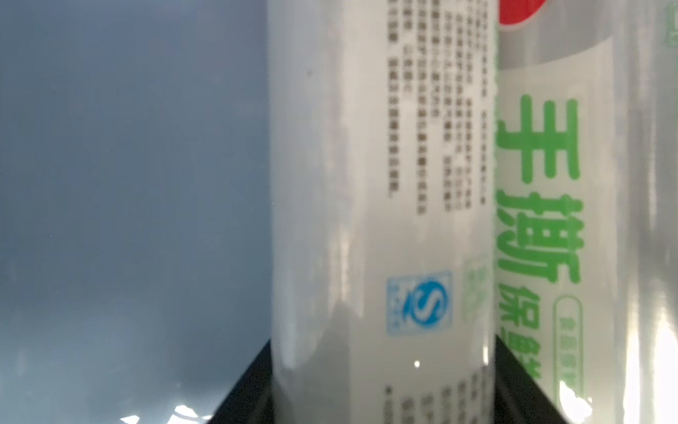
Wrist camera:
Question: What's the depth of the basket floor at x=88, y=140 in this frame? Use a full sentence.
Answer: The basket floor at x=88, y=140 has a depth from the camera of 3.8 in.

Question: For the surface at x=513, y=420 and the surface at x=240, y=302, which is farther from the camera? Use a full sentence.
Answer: When the surface at x=513, y=420 and the surface at x=240, y=302 are compared by camera distance, the farther is the surface at x=240, y=302.

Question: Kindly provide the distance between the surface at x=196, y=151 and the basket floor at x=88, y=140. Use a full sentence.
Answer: From the surface at x=196, y=151 to the basket floor at x=88, y=140 it is 1.0 in.

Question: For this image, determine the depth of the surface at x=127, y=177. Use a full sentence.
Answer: The surface at x=127, y=177 sits 3.9 in from the camera.

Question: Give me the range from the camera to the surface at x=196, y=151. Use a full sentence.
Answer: The scene depth at the surface at x=196, y=151 is 4.0 in.

